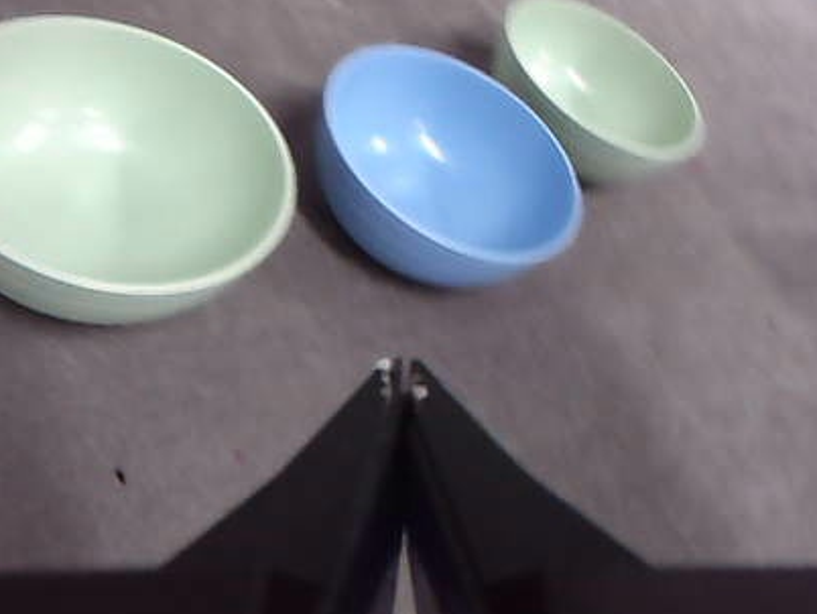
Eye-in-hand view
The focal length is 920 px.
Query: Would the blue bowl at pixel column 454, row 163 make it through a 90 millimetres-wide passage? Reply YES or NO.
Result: NO.
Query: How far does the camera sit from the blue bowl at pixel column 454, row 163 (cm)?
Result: Roughly 50.1 centimetres.
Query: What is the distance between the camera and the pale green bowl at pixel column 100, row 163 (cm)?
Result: Roughly 40.1 centimetres.
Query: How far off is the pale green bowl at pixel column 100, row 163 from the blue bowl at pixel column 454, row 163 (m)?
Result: Roughly 0.188 metres.
